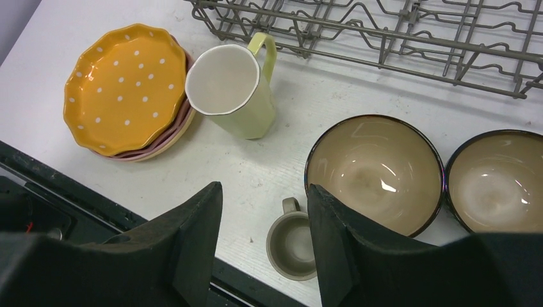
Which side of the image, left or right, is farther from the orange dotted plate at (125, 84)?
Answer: right
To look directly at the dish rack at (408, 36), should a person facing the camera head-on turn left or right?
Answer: left
